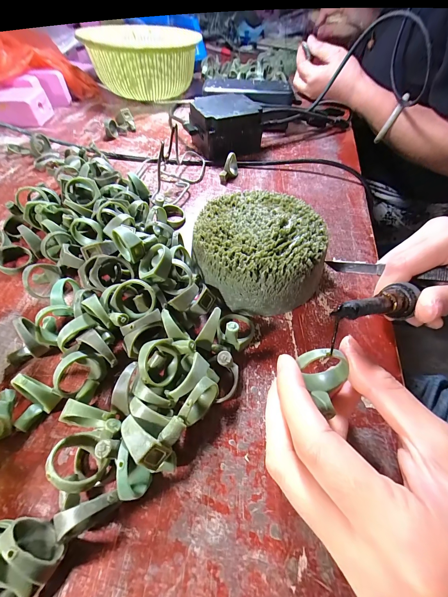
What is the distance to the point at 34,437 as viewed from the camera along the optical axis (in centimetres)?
14.2

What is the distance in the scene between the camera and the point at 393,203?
560mm

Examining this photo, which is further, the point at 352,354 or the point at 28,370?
the point at 28,370

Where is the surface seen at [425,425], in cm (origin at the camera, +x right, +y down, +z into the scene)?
(8.2, 5.2, 10.1)

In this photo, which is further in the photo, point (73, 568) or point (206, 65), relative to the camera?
point (206, 65)

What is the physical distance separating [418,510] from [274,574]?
77 millimetres

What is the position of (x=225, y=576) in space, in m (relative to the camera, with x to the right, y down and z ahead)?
(0.001, 0.124, 0.111)

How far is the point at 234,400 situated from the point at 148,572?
0.274 feet

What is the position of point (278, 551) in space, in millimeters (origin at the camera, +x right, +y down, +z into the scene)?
(25, 117, 115)

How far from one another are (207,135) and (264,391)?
30.1cm

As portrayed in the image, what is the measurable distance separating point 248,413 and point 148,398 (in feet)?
0.198

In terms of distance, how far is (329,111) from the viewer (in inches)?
14.96

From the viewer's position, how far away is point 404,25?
364 millimetres

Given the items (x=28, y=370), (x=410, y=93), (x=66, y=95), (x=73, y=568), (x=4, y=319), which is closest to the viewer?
(x=73, y=568)

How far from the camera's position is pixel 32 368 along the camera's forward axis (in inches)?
6.52

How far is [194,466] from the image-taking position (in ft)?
0.443

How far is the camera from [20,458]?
0.136 meters

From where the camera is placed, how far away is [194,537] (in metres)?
0.118

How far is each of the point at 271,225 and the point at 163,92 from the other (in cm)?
41.2

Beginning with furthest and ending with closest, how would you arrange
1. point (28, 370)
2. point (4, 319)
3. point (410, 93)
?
point (410, 93), point (4, 319), point (28, 370)

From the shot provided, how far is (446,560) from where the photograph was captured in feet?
0.225

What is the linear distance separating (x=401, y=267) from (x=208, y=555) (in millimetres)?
190

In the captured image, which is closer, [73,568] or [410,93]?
[73,568]
